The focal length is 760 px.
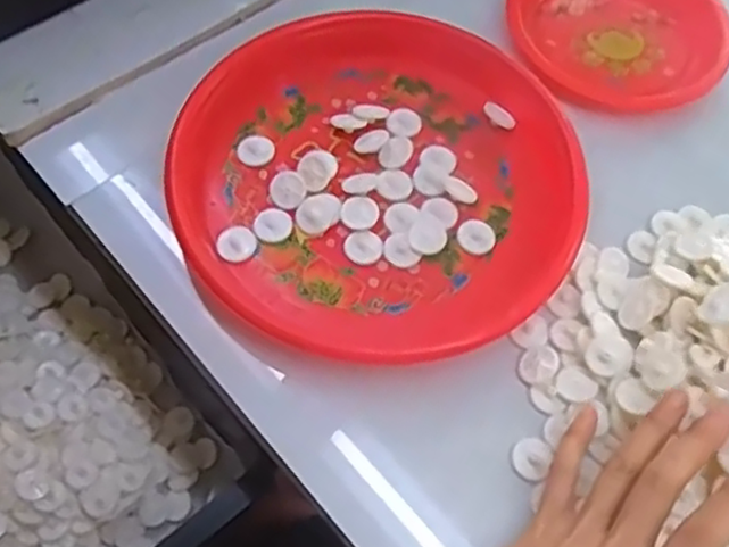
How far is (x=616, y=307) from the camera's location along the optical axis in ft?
1.405

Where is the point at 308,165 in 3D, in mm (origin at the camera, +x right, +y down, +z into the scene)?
(-33, -65, 457)

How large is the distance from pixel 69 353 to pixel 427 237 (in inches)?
12.08

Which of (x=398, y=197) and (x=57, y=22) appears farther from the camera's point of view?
(x=57, y=22)

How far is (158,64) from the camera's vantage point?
19.50 inches

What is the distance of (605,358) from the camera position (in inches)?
15.76

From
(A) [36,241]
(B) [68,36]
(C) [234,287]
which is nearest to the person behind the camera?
(C) [234,287]

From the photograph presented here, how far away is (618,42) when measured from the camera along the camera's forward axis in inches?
20.58

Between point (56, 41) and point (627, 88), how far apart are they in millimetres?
384

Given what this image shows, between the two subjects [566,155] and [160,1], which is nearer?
[566,155]

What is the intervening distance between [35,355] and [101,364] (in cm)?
5.0

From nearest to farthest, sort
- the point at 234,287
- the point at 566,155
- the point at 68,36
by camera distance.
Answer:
the point at 234,287, the point at 566,155, the point at 68,36

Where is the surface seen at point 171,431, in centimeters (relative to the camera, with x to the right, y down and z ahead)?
(-14.6, 11.9, 58.0)

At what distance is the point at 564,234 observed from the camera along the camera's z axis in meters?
0.425

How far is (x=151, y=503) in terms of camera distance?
0.550 m

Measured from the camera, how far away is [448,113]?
1.610 feet

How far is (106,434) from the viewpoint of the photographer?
0.550m

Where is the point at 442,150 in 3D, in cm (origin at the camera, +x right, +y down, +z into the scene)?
(4.9, -7.7, 47.6)

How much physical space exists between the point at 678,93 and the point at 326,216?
0.885ft

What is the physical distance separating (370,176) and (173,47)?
163 mm

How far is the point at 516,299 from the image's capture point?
41.0 cm

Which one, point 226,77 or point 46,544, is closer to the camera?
point 226,77

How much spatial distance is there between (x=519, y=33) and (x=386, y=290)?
0.219 m
